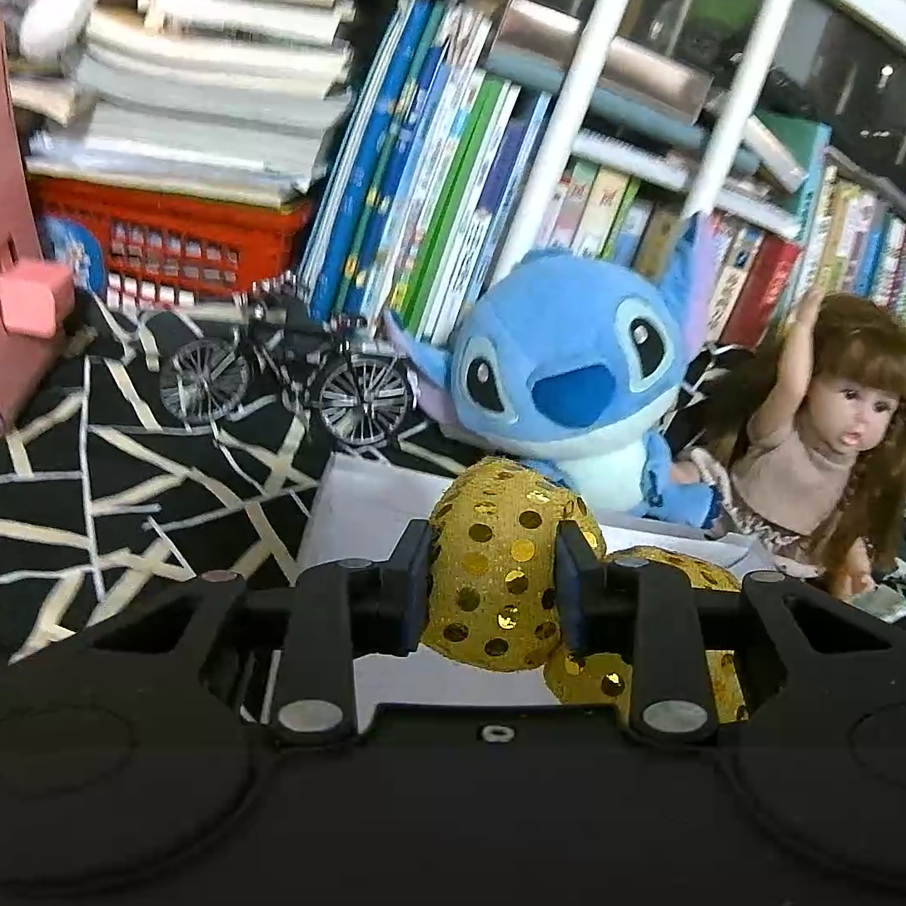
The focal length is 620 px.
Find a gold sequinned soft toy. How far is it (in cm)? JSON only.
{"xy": [501, 569], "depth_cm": 13.1}
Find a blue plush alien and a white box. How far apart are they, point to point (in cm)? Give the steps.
Blue plush alien: at (568, 378), depth ~ 34.1 cm
White box: at (368, 511), depth ~ 35.7 cm
Gap in the image plane ~ 13.9 cm
Depth gap = 35.7 - 34.1 = 1.6 cm
Total distance = sqrt(gap in the image plane**2 + depth gap**2) = sqrt(13.9**2 + 1.6**2) = 14.0 cm
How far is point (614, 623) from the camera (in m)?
0.10
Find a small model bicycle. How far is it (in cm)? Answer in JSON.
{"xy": [285, 378], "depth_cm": 40.2}
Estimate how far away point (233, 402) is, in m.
0.40
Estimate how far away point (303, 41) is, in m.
0.34
